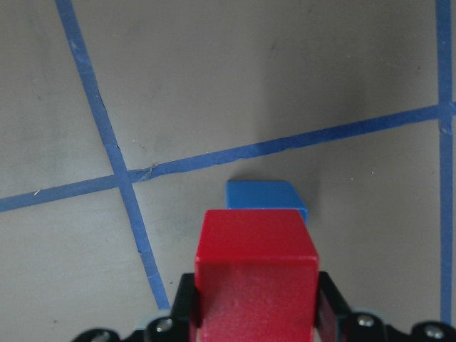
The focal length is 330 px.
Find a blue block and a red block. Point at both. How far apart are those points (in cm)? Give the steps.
Blue block: pixel (244, 194), depth ~ 22.1 cm
Red block: pixel (257, 258), depth ~ 13.0 cm
Offset across the image ~ 1.9 cm
Depth offset = 22.1 - 13.0 = 9.1 cm
Distance = sqrt(offset across the image**2 + depth offset**2) = sqrt(1.9**2 + 9.1**2) = 9.3 cm
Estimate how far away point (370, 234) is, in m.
0.26
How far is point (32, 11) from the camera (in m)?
0.21
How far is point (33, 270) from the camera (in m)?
0.26
